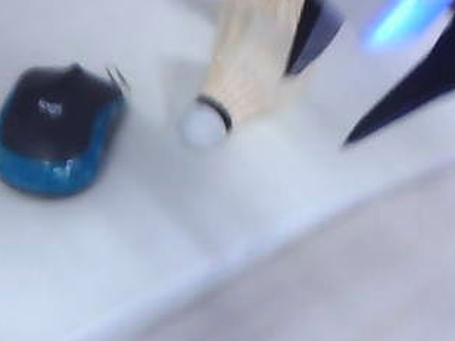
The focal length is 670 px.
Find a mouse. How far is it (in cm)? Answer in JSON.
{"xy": [61, 118], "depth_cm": 33.0}
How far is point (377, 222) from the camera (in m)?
0.458
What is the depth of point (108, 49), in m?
0.434
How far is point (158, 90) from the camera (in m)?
0.416
